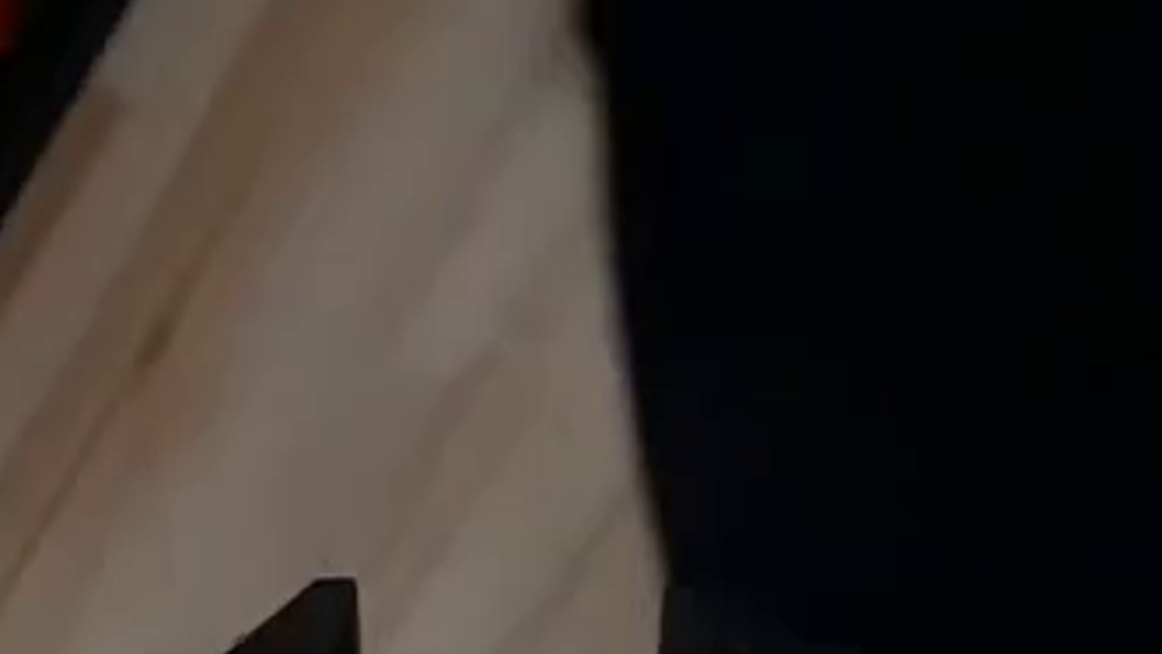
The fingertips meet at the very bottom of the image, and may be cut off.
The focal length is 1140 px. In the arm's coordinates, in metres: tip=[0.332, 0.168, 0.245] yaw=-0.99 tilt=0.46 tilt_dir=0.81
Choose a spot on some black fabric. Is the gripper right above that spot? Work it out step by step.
Black fabric: at (1062, 68)
Going straight down, the gripper lands at: (548, 584)
Gap right in the picture ≈ 0.159 m
Gap up in the picture ≈ 0.156 m
Picture right, in the arm's axes = (cos(yaw), sin(yaw)) = (cos(-0.99), sin(-0.99)) = (0.549, -0.836)
Picture up, in the arm's axes = (-sin(yaw), cos(yaw)) = (0.836, 0.549)
Move = gap right × picture right + gap up × picture up = 0.159 × (0.549, -0.836) + 0.156 × (0.836, 0.549) = (0.218, -0.047) m
Goal = tip + move = (0.332, 0.168) + (0.218, -0.047) = (0.550, 0.121) m
Length of the move = √(0.218² + (-0.047)²) = 0.223 m
Lined up (within 0.02 m)? 0.223 ≥ 0.02, so no
